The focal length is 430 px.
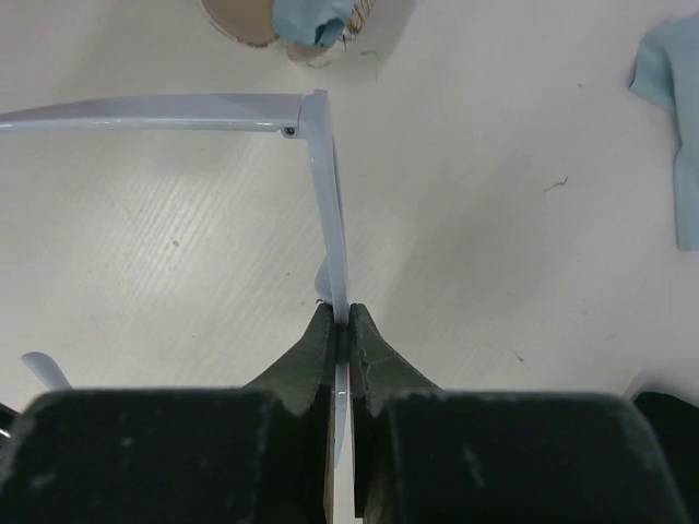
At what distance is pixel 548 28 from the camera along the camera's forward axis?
0.795 feet

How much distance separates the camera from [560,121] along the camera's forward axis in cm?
25.1

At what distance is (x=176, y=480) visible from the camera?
3.0 cm

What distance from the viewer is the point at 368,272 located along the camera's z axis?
263mm

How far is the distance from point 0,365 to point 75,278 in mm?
76

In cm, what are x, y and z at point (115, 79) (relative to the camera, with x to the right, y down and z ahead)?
(-13.3, -10.5, 24.0)

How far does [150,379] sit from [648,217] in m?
0.329

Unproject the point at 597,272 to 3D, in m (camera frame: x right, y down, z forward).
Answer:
(0.157, 0.006, 0.267)

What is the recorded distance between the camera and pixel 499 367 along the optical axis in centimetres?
27.5

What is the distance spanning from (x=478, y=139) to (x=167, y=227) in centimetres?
19.3

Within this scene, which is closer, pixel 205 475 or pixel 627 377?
pixel 205 475

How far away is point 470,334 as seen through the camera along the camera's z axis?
27.1cm

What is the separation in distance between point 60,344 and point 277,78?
0.212 meters

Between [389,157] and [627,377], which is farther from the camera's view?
[627,377]

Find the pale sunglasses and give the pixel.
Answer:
(333, 219)

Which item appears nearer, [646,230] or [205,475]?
[205,475]

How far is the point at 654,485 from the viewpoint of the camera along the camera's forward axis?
0.100 ft

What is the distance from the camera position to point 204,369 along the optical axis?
10.62 inches
